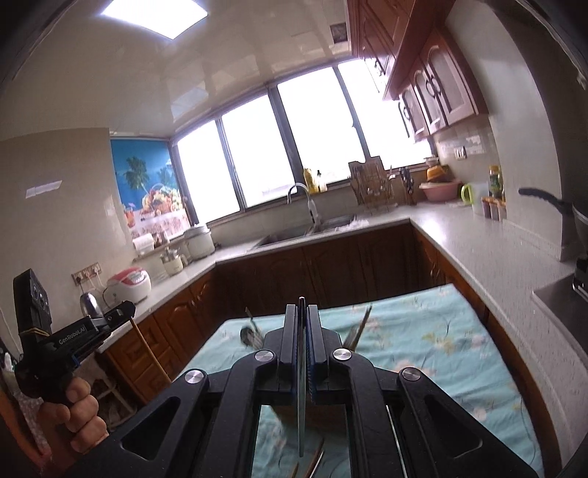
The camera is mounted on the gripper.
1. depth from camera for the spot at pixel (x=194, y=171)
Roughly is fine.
roughly 2.3 m
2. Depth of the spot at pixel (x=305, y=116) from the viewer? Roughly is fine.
roughly 1.8 m
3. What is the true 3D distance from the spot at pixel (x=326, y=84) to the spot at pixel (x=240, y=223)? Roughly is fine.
roughly 1.6 m
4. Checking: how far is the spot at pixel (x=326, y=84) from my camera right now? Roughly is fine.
roughly 1.7 m
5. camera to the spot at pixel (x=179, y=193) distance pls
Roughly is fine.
roughly 2.3 m
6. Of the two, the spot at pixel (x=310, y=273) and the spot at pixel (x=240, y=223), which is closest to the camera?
the spot at pixel (x=310, y=273)
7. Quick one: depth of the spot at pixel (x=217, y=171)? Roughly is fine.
roughly 2.2 m
